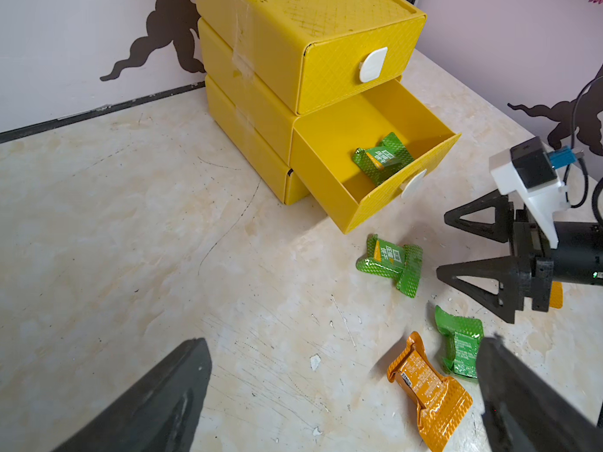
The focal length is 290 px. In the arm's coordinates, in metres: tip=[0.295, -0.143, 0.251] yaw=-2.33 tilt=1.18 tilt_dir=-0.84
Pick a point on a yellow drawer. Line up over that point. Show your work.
Yellow drawer: at (279, 176)
Spot straight below the gripper: (288, 420)
Offset right in the image ≈ -0.039 m
Offset up in the image ≈ 0.229 m
Image right, in the arm's axes = (cos(yaw), sin(yaw)) = (cos(-2.33), sin(-2.33)) = (-0.688, -0.725)
Image up, in the arm's axes = (-sin(yaw), cos(yaw)) = (0.725, -0.688)
Move = offset right × image right + offset up × image up = -0.039 × (-0.688, -0.725) + 0.229 × (0.725, -0.688) = (0.193, -0.129) m
Goal = tip + move = (0.295, -0.143) + (0.193, -0.129) = (0.488, -0.272) m
Distance to move = √(0.193² + (-0.129)²) = 0.232 m
Lined up already (within 0.02 m)? 0.232 ≥ 0.02, so no
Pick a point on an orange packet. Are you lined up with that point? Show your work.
Orange packet: at (439, 395)
Spot straight below the gripper: (288, 420)
Offset right in the image ≈ 0.152 m
Offset up in the image ≈ 0.020 m
Image right, in the arm's axes = (cos(yaw), sin(yaw)) = (cos(-2.33), sin(-2.33)) = (-0.688, -0.725)
Image up, in the arm's axes = (-sin(yaw), cos(yaw)) = (0.725, -0.688)
Move = offset right × image right + offset up × image up = 0.152 × (-0.688, -0.725) + 0.020 × (0.725, -0.688) = (-0.090, -0.124) m
Goal = tip + move = (0.295, -0.143) + (-0.090, -0.124) = (0.205, -0.267) m
Distance to move = √((-0.090)² + (-0.124)²) = 0.153 m
Lined up (within 0.02 m)? 0.153 ≥ 0.02, so no
